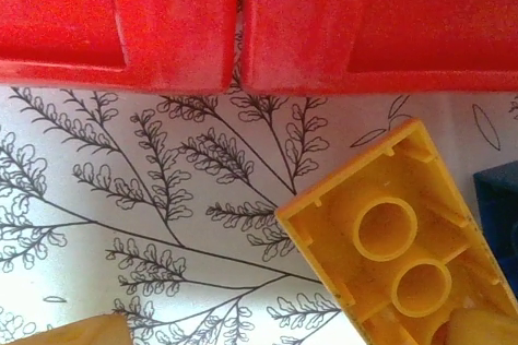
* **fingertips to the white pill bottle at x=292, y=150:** No white pill bottle visible
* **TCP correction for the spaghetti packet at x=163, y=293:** No spaghetti packet in this image
